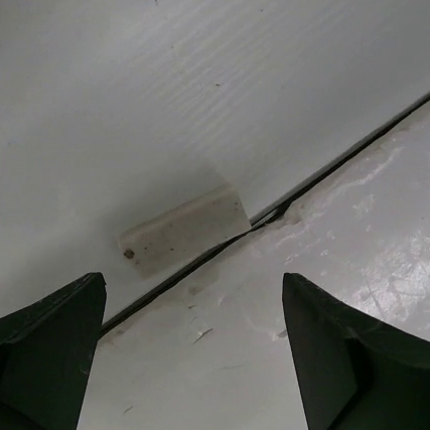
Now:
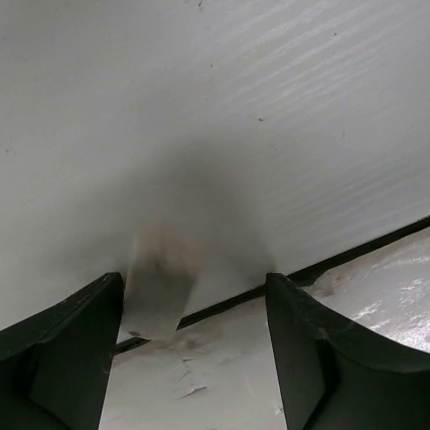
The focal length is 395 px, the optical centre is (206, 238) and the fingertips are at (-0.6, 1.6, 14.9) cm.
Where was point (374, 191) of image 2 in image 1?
[314, 130]
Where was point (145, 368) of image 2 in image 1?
[156, 322]
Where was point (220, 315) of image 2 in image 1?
[213, 259]
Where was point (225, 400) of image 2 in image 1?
[230, 337]
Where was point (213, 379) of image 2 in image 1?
[217, 319]
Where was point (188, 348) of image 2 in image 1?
[191, 295]
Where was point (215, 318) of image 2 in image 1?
[210, 262]
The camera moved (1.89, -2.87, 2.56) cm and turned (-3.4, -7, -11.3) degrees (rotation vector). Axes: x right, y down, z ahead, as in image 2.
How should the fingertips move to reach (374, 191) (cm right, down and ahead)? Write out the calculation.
Match in image 1: (314, 130)
Lens distortion: small
Corrected for the turn = (314, 130) rotated by (3.4, 7, 11.3) degrees = (393, 129)
Disparity in y = 129 - 191 = -62 px
Pixels from centre = 129 - 238 = -109 px
Depth = (focal length * move down - pixels from centre * move ahead) / disparity = (395 * (-2.87) - (-109) * 2.56) / (-62) = (-1133.65 - (-279.04)) / (-62) = -854.61 / (-62) = 13.8 cm
Right of the camera = (x - centre x) * depth / focal length = (374 - 206) * 13.8 / 395 = 5.9 cm
Down from the camera = (y - centre y) * depth / focal length = (191 - 238) * 13.8 / 395 = -1.6 cm
Offset = (right, down, depth) - fingertips = (5.9, -1.6, 13.8) - (-0.6, 1.6, 14.9) = (6.5, -3.2, -1.1) cm
Between the fingers? no
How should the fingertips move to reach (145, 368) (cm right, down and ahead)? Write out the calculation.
Match in image 1: (156, 322)
Lens distortion: small
Corrected for the turn = (156, 322) rotated by (3.4, 7, 11.3) degrees = (192, 291)
Disparity in y = 291 - 368 = -77 px
Pixels from centre = 291 - 238 = 53 px
Depth = (focal length * move down - pixels from centre * move ahead) / disparity = (395 * (-2.87) - 53 * 2.56) / (-77) = (-1133.65 - 135.68) / (-77) = -1269.33 / (-77) = 16.5 cm
Right of the camera = (x - centre x) * depth / focal length = (145 - 206) * 16.5 / 395 = -2.5 cm
Down from the camera = (y - centre y) * depth / focal length = (368 - 238) * 16.5 / 395 = 5.4 cm
Offset = (right, down, depth) - fingertips = (-2.5, 5.4, 16.5) - (-0.6, 1.6, 14.9) = (-1.9, 3.8, 1.6) cm
Between the fingers? no
